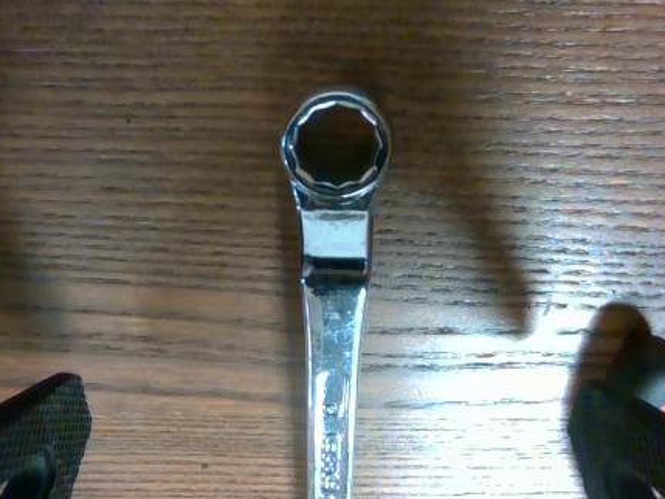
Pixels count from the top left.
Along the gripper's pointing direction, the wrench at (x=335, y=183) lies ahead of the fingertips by 0.6 in.
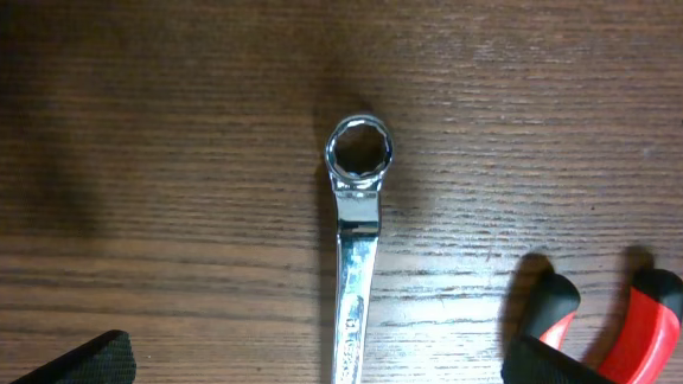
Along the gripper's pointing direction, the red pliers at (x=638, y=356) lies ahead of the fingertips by 1.1 in.
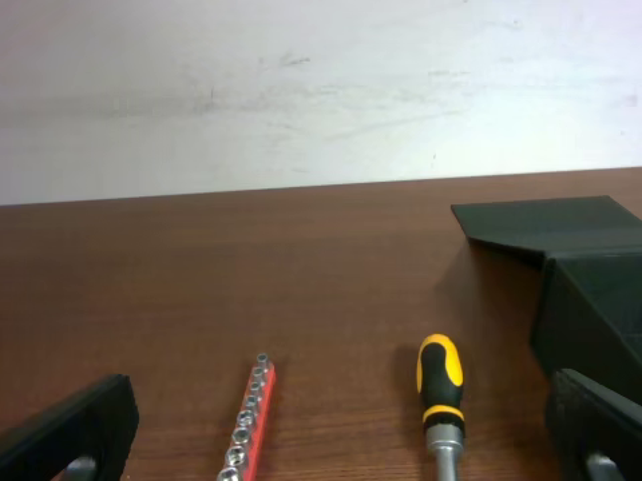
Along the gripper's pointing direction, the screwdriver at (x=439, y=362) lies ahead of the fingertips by 6.0 in.
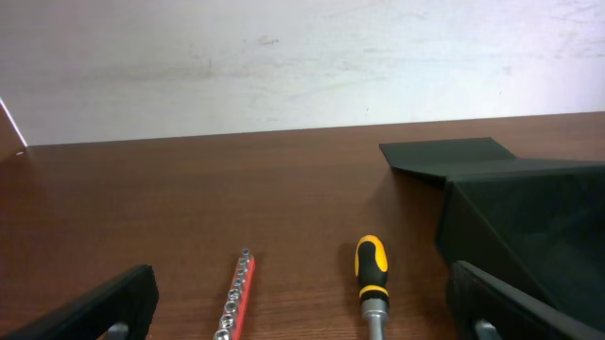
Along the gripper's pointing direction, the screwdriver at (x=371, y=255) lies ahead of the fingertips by 6.0 in.
